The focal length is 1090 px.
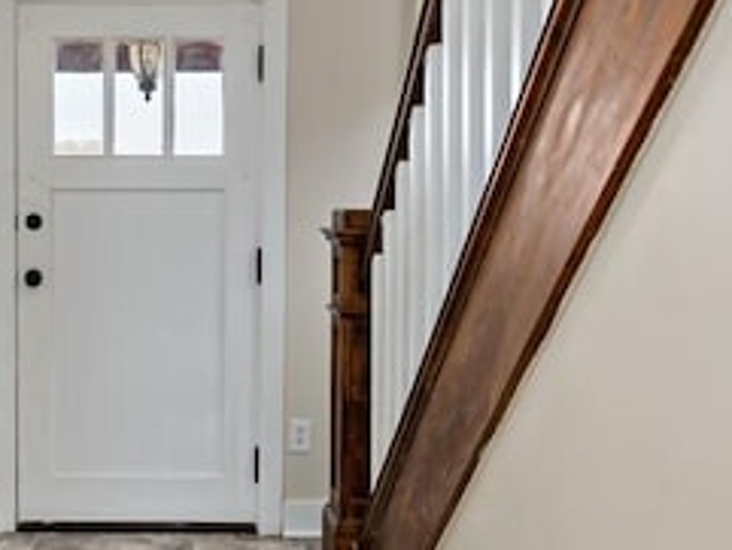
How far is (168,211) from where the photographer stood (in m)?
3.73

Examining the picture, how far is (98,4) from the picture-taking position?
11.8ft

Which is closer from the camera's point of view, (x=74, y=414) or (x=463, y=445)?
(x=463, y=445)

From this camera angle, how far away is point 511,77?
5.22 feet

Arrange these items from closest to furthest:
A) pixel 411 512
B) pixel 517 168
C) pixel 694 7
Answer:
1. pixel 694 7
2. pixel 517 168
3. pixel 411 512

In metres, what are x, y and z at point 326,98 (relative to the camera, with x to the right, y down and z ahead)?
(-0.14, -0.61, 3.81)

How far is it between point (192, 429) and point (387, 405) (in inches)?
63.8

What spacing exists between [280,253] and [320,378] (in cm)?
46

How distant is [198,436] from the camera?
12.6 ft

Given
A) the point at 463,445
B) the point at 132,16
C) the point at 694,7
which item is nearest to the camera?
the point at 694,7

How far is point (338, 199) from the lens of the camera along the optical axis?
12.6 ft

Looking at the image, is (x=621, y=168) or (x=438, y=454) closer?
(x=621, y=168)

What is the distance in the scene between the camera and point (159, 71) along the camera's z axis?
12.1 feet

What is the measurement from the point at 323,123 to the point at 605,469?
2662mm

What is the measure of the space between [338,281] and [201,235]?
1329mm

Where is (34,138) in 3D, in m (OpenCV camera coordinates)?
(-1.12, -0.47, 3.59)

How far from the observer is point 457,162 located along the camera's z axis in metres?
1.85

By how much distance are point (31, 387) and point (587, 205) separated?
110 inches

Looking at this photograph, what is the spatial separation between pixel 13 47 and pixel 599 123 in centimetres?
276

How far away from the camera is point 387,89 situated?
385 centimetres

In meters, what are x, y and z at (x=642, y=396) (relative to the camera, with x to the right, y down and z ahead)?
(0.27, 0.12, 1.20)

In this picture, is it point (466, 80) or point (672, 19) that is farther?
point (466, 80)

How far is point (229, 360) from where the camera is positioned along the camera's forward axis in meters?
3.82
